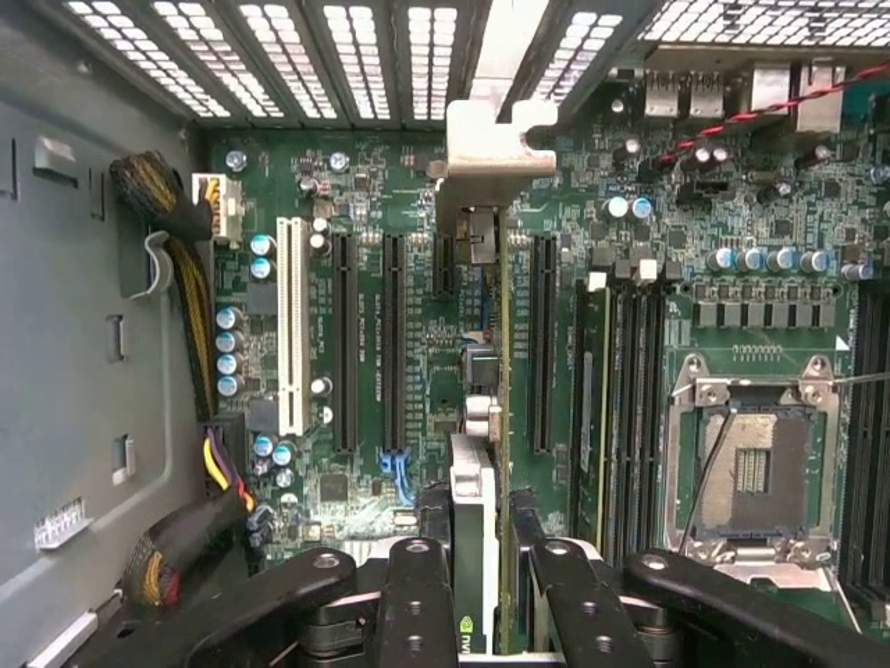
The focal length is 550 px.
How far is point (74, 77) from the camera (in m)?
0.15
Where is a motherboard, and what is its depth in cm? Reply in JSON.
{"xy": [677, 323], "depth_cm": 23.3}
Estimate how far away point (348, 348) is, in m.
0.22
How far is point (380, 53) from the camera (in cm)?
15.3
